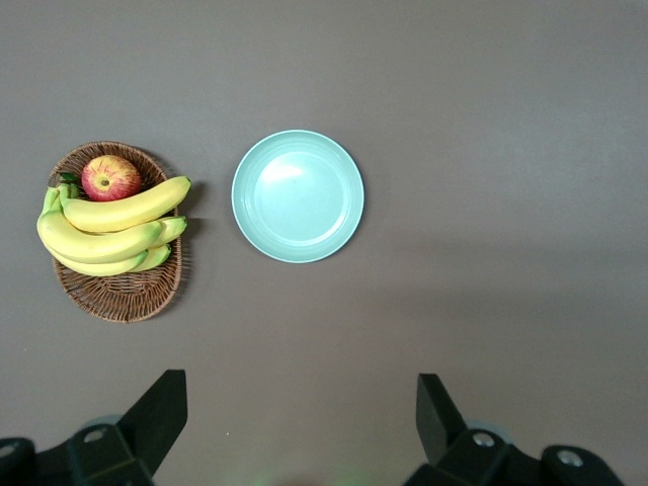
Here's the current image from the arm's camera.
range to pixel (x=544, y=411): 65.6cm
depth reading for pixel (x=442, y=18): 56.6cm
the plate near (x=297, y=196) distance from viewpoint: 60.5cm
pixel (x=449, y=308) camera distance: 63.2cm
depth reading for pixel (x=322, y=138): 57.4cm
